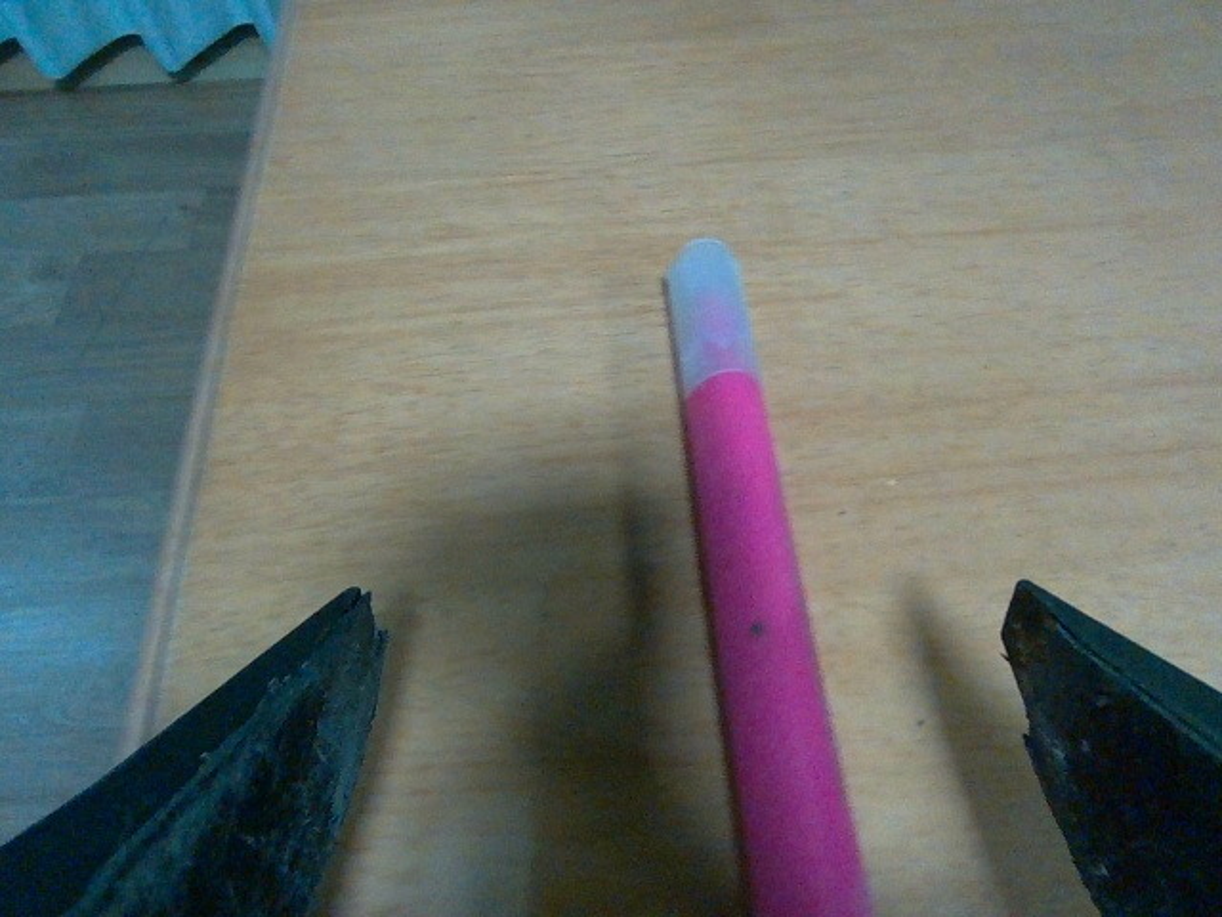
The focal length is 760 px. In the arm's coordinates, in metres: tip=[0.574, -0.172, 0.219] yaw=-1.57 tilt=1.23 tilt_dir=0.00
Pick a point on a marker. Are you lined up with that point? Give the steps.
Marker: pixel (755, 614)
Where the gripper would land, going straight down: (667, 699)
Error right in the image ≈ 0.013 m
Error up in the image ≈ 0.008 m
Image right, in the arm's axes = (cos(yaw), sin(yaw)) = (cos(-1.57), sin(-1.57)) = (0.001, -1.000)
Image up, in the arm's axes = (-sin(yaw), cos(yaw)) = (1.000, 0.001)
Move = error right · image right + error up · image up = 0.013 · (0.001, -1.000) + 0.008 · (1.000, 0.001) = (0.008, -0.013) m
Target = tip + move = (0.574, -0.172) + (0.008, -0.013) = (0.582, -0.185) m
Length of the move = √(0.008² + (-0.013)²) = 0.015 m
Lined up (within 0.02 m)? 0.015 < 0.02, so yes
